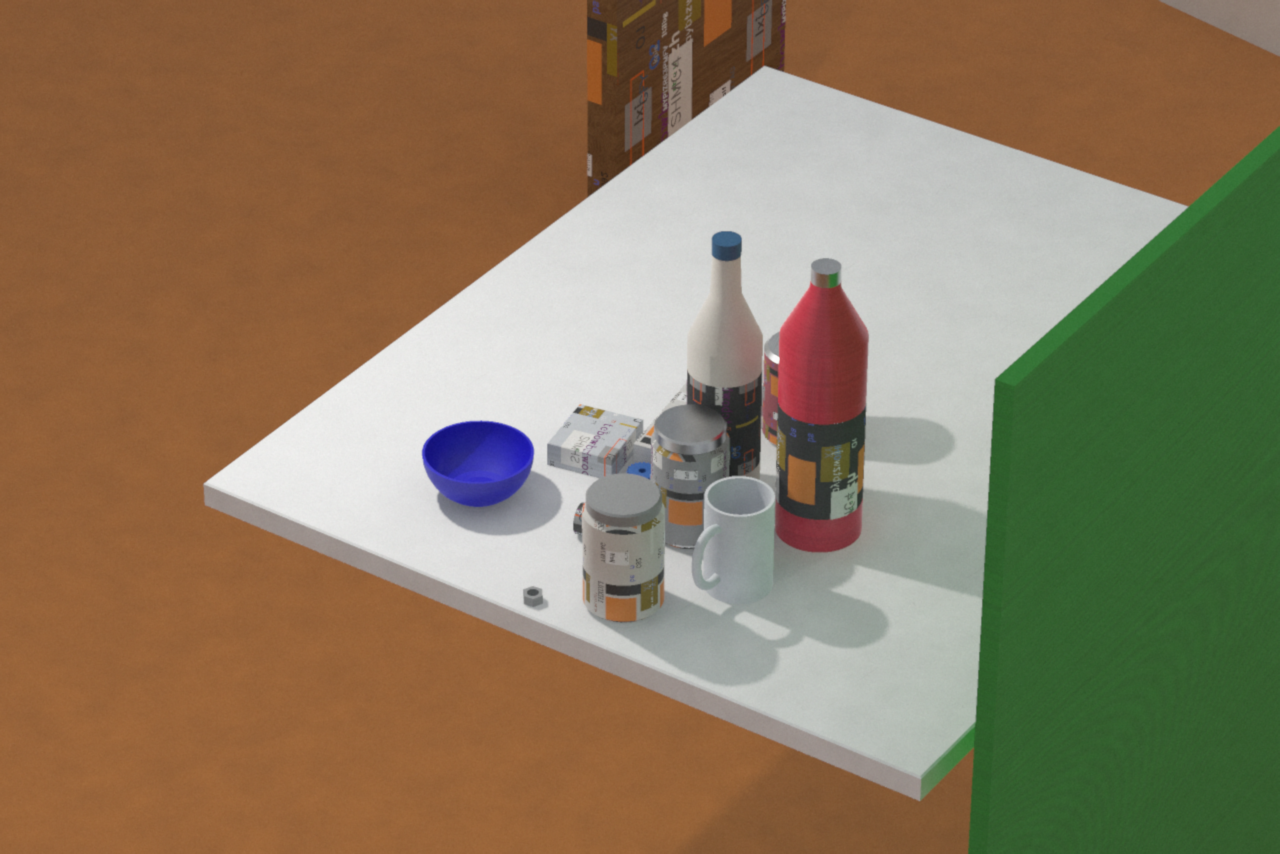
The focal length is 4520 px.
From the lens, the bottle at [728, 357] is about 449 centimeters away.
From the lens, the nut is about 445 centimeters away.
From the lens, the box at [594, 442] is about 464 centimeters away.
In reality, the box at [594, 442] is 8 centimeters wide.
